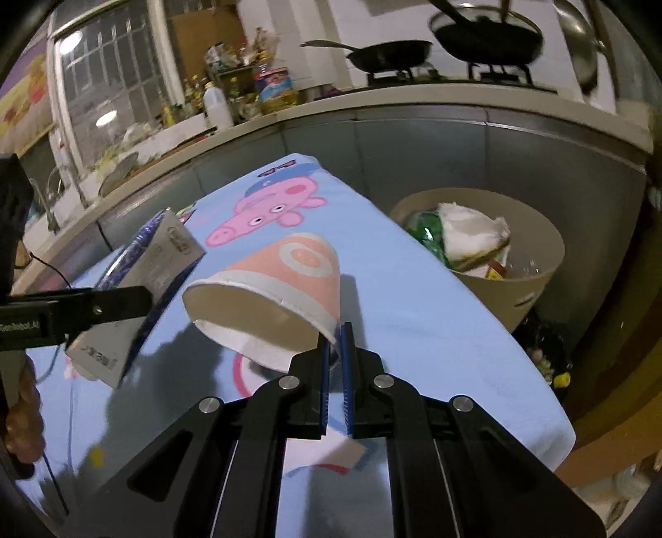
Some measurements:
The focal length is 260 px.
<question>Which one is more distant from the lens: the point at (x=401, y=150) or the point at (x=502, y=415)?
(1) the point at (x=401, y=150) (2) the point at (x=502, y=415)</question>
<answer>1</answer>
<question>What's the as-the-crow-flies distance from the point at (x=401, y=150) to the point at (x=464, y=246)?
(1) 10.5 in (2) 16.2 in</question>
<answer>2</answer>
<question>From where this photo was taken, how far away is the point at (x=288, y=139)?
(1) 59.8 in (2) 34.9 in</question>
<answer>2</answer>
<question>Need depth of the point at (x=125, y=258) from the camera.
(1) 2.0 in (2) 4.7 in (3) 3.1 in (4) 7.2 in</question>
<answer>2</answer>
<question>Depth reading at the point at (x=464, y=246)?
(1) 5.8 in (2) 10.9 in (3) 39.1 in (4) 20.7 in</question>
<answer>2</answer>
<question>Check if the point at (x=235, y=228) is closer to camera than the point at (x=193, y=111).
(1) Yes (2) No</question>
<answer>1</answer>
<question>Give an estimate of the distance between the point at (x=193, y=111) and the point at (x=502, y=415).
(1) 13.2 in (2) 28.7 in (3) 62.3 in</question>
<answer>3</answer>
